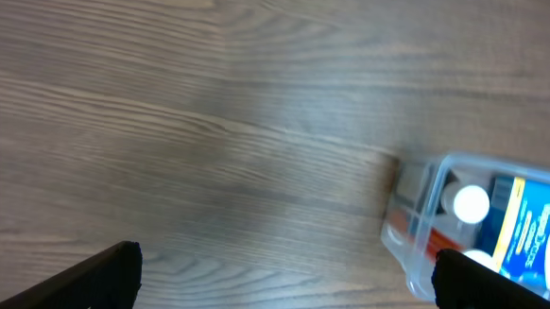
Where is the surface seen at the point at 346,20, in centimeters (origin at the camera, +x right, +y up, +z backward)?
(7.9, 14.7, -33.1)

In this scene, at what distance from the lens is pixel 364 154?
346mm

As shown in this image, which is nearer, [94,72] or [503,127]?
[94,72]

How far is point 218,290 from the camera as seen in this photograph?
0.354 meters

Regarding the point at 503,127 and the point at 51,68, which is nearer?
the point at 51,68

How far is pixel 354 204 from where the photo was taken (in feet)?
1.150

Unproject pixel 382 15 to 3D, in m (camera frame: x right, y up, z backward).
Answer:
(0.119, 0.154, -0.333)

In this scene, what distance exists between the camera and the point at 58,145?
1.091 feet

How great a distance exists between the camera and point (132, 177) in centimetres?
33.8

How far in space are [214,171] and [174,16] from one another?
0.170 meters

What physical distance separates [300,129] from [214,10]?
0.515 feet

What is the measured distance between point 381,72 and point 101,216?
1.139ft

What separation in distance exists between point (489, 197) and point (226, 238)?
313 millimetres

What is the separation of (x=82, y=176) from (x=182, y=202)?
0.360 ft

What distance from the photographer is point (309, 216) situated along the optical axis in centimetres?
35.0

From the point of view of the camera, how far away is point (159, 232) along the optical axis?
1.132 ft

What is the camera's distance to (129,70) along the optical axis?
1.076 ft

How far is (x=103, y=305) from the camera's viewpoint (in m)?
0.083

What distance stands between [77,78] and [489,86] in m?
0.458

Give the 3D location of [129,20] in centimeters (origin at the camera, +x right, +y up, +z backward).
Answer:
(-15.2, 14.1, -32.4)
